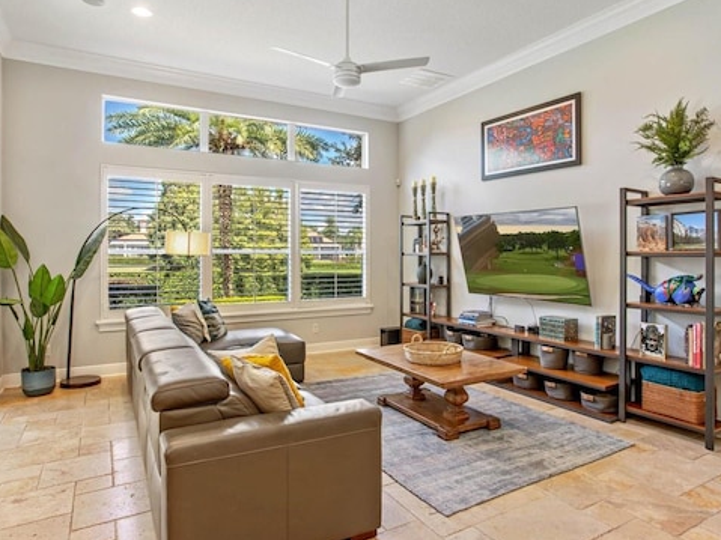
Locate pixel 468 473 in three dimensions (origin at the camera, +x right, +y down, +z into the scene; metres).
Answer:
(0.65, 1.21, 2.96)

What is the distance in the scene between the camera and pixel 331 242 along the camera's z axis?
21.9 feet

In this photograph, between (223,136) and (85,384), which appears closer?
(85,384)

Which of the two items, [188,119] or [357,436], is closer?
[357,436]

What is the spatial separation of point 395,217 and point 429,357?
3.64 meters

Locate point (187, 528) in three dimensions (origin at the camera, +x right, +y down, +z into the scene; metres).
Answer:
(-0.64, 0.97, 1.88)

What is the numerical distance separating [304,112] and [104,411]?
418 cm

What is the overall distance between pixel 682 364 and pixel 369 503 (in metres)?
2.57

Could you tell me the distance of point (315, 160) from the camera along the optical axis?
6.57 meters

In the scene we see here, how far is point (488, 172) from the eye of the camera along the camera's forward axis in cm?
555

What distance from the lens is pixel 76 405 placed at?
4387 mm

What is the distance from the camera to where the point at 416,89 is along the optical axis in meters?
6.18

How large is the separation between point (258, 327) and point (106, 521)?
3692mm

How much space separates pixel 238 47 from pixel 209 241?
6.65 ft

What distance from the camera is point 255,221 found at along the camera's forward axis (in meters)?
6.14

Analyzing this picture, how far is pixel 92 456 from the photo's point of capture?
3291mm

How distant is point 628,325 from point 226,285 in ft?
14.1

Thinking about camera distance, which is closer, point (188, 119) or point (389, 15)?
point (389, 15)

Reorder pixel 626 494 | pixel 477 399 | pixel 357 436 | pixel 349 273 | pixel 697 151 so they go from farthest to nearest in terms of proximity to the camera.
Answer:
1. pixel 349 273
2. pixel 477 399
3. pixel 697 151
4. pixel 626 494
5. pixel 357 436

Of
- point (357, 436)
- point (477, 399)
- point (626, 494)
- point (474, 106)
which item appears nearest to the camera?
point (357, 436)

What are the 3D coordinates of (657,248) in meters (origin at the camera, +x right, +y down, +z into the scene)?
(2.24, -0.16, 3.69)

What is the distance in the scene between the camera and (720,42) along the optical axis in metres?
3.51

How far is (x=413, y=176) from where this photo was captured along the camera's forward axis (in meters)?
6.82
